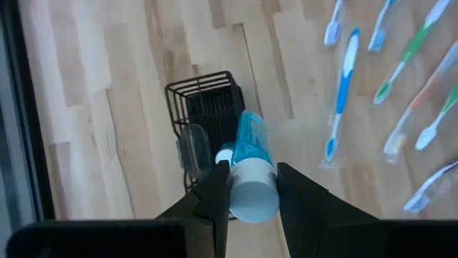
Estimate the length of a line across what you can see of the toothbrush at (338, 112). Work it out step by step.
Real size ~ 18.7 cm
Endpoints: (328, 160), (356, 28)
Apparent size = sqrt((356 - 328)**2 + (160 - 28)**2) = 135 px
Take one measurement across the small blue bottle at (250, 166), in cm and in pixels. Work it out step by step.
Real size ~ 1.9 cm
Endpoints: (231, 166), (273, 167)
Apparent size = sqrt((273 - 231)**2 + (167 - 166)**2) = 42 px
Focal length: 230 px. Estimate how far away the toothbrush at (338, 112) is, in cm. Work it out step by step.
Distance = focal length * real size / apparent size = 230 * 18.7 / 135 = 31.9 cm
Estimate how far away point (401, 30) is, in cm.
31.1
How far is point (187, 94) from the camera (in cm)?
34.1
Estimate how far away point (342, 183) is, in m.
0.319
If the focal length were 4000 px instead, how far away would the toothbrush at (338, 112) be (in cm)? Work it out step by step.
Distance = focal length * real size / apparent size = 4000 * 18.7 / 135 = 554.1 cm
